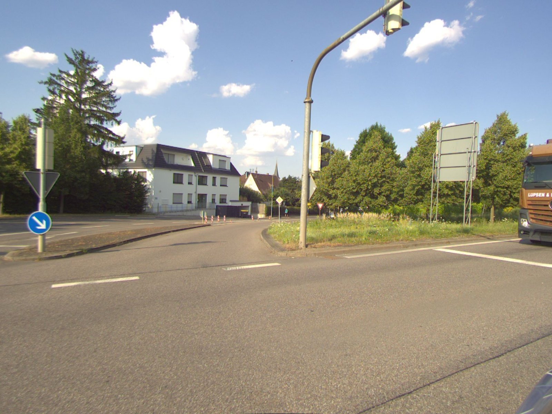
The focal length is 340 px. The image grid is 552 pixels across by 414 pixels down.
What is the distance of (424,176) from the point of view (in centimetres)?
3002

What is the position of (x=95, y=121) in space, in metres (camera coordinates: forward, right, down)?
(42.01, -21.95, -10.04)

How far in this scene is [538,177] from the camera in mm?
12842

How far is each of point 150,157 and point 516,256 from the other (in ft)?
156

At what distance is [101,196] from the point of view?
125 ft

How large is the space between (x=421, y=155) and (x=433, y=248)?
23.8 metres

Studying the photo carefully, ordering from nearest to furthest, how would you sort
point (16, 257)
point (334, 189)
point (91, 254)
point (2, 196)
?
point (16, 257)
point (91, 254)
point (2, 196)
point (334, 189)

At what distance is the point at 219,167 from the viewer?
6009 cm

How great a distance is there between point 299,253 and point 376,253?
2267 mm

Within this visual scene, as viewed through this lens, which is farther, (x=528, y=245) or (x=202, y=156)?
(x=202, y=156)

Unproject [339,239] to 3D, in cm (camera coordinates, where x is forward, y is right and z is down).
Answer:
(1093, 203, 101)

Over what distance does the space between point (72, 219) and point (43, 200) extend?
23.7 ft

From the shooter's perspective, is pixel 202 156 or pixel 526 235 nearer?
pixel 526 235

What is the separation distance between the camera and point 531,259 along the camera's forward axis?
28.4ft

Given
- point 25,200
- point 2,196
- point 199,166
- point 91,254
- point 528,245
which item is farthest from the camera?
point 199,166

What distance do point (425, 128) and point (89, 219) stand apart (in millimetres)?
31607

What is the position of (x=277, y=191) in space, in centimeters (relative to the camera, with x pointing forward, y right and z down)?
(7042, 35, -304)

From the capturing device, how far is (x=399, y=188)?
107 ft

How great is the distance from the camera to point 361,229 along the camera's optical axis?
1504cm

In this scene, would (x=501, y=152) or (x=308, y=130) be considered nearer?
(x=308, y=130)

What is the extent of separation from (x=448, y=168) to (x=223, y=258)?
14.6m

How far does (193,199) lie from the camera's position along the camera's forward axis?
54744 mm

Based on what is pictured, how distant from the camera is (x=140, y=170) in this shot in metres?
49.8
